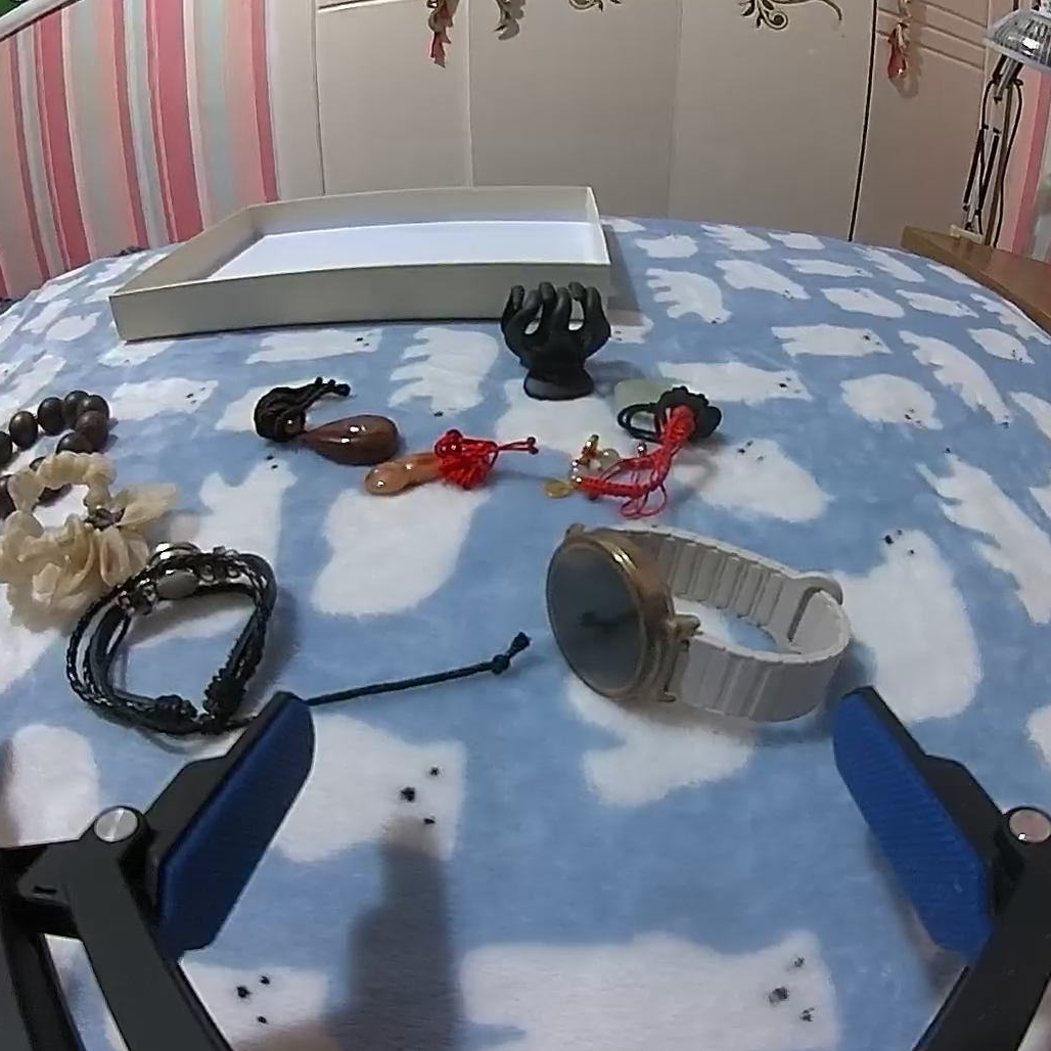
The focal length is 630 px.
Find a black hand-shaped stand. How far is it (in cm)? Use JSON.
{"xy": [554, 338], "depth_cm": 26.9}
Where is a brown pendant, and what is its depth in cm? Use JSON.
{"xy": [350, 436], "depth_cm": 23.4}
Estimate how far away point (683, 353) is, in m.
0.321
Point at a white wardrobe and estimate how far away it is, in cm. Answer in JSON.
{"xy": [569, 42], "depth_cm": 95.8}
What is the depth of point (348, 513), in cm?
21.0
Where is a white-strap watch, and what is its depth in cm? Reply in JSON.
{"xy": [692, 625], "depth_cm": 13.9}
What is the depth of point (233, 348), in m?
0.323
